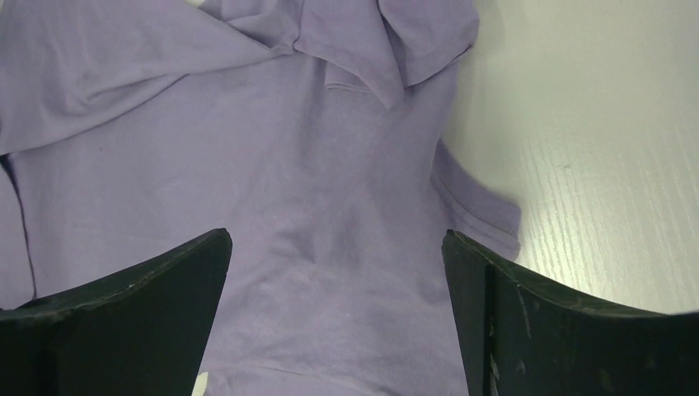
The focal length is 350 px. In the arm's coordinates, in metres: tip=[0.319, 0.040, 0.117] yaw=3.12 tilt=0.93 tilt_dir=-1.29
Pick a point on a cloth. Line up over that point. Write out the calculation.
Cloth: pixel (241, 115)
Spot straight below the gripper: (395, 220)
Error right in the picture: about -0.128 m
Error up in the picture: about 0.083 m
Picture right, in the arm's axes = (cos(yaw), sin(yaw)) = (cos(3.12), sin(3.12)) = (-1.000, 0.022)
Picture up, in the arm's axes = (-sin(yaw), cos(yaw)) = (-0.022, -1.000)
Move = error right * picture right + error up * picture up = -0.128 * (-1.000, 0.022) + 0.083 * (-0.022, -1.000) = (0.126, -0.086) m
Target = tip + move = (0.319, 0.040) + (0.126, -0.086) = (0.445, -0.046) m
Length of the move = sqrt(0.126^2 + (-0.086)^2) = 0.153 m
Lined up already (within 0.02 m)? 0.153 >= 0.02, so no
